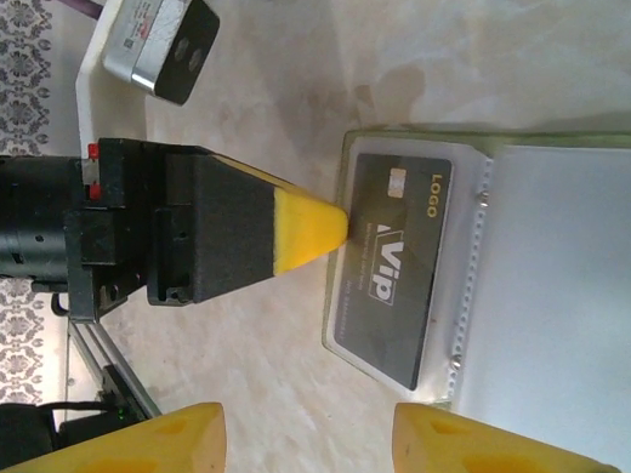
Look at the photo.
Is the camera closer to point [581, 362] than to the card at [398, 266]? Return a boolean.
true
which one is more distant point [307, 169] or point [562, 107]
That would be point [307, 169].
quick check: point [502, 261] or point [52, 60] closer to cam?
Point [502, 261].
Please report the distance between the lens and point [175, 336]. I need it in centimetres. Roughly is fine.
39cm, roughly.
Checking: how far is point [34, 176] from my camera right now in centimetres? Roughly is fine.
Its depth is about 19cm.
